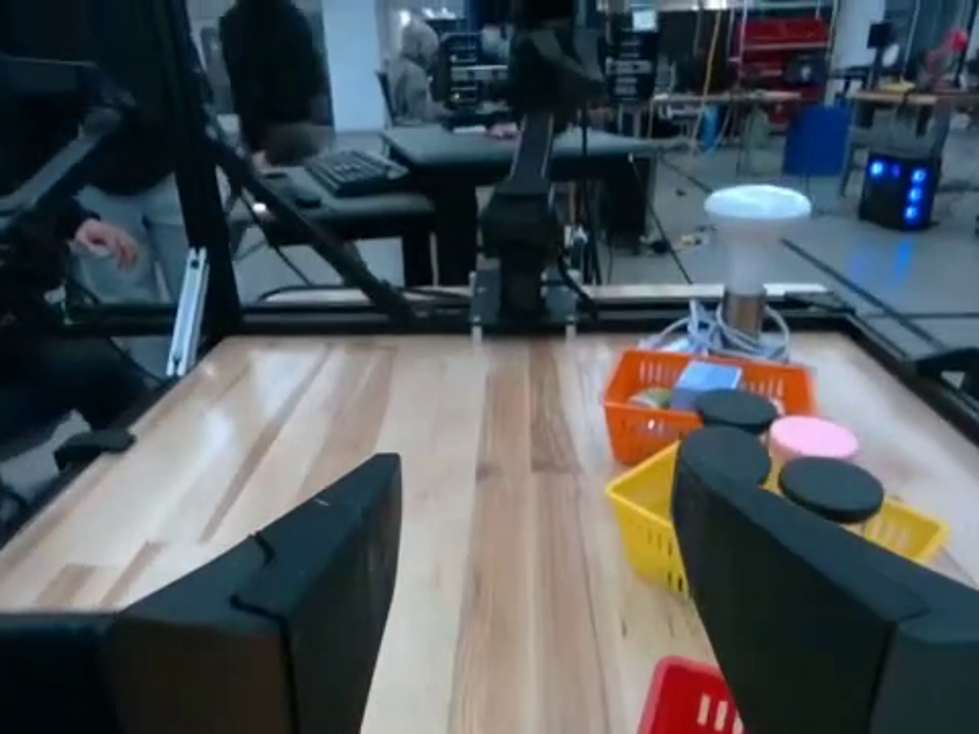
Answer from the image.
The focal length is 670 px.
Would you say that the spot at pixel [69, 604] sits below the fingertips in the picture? yes
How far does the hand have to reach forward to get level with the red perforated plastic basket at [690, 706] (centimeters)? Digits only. 12
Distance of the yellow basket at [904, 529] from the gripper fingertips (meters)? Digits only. 0.35
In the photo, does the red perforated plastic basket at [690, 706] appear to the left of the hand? no
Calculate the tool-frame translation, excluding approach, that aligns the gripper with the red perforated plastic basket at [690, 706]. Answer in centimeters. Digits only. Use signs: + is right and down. [8, 18]
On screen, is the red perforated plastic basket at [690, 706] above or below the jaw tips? below
